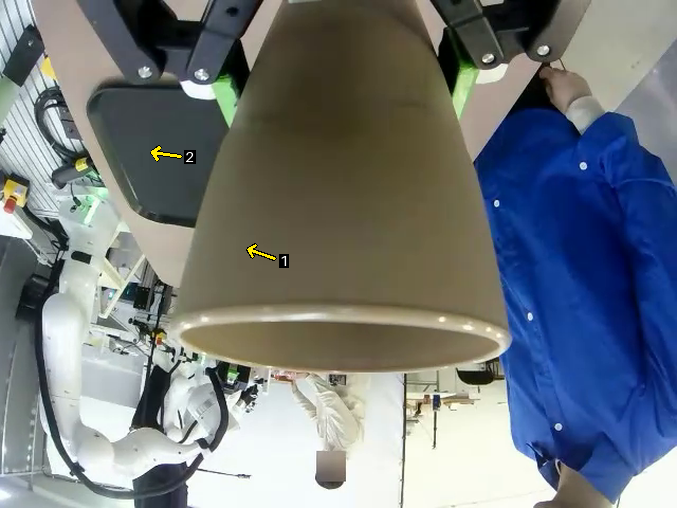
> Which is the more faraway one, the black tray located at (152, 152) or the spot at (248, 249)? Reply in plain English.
It's the black tray located at (152, 152).
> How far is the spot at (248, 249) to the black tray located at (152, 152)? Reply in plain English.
Around 0.559 m.
